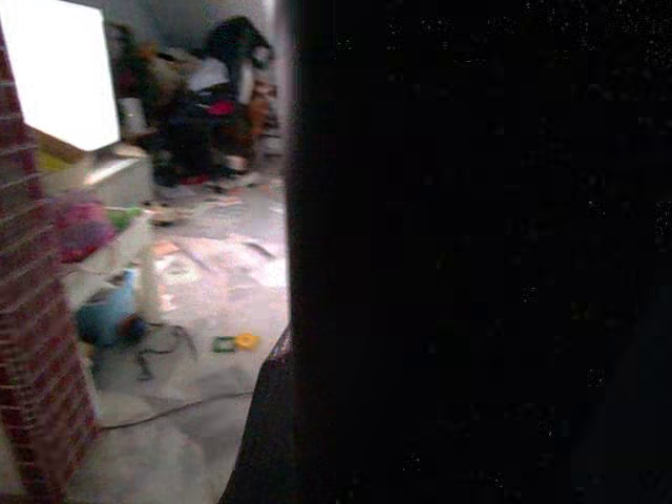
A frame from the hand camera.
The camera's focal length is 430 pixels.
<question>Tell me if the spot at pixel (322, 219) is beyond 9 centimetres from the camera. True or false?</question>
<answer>false</answer>
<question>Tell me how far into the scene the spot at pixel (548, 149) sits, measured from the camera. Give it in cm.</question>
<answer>approx. 6 centimetres</answer>
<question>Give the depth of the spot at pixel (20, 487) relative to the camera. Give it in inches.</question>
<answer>approx. 33 inches</answer>
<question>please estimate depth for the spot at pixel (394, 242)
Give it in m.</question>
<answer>approx. 0.06 metres</answer>
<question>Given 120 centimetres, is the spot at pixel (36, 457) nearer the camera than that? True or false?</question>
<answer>true</answer>
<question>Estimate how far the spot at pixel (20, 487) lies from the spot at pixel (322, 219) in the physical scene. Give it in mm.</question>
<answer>approx. 1099 millimetres</answer>
